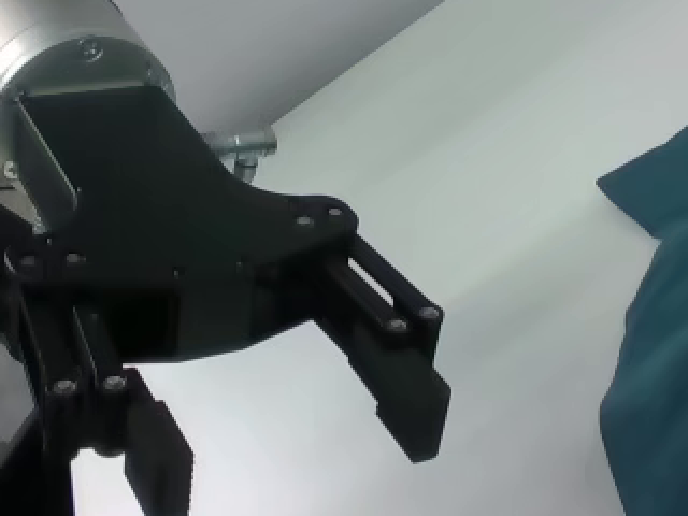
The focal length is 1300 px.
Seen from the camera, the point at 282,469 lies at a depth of fifty-two centimetres.
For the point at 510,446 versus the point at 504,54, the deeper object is the point at 504,54.
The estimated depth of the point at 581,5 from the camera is sixty-nine centimetres.
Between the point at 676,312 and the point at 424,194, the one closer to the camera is the point at 676,312.
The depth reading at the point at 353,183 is sixty-eight centimetres.
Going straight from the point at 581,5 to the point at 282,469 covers thirty-two centimetres.
